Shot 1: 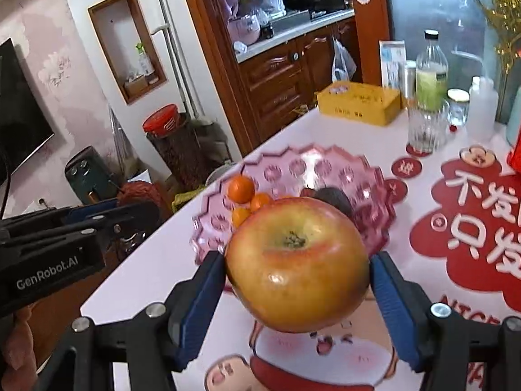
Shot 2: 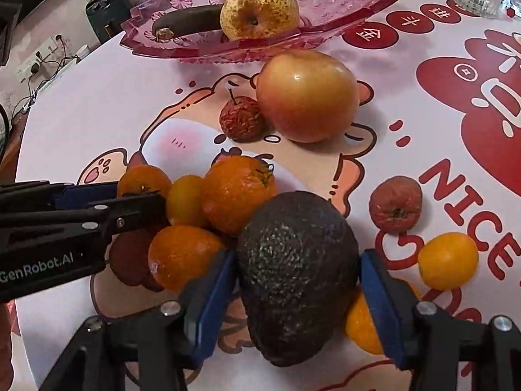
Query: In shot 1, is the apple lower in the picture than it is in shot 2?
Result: yes
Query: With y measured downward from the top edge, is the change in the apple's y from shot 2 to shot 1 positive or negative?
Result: positive
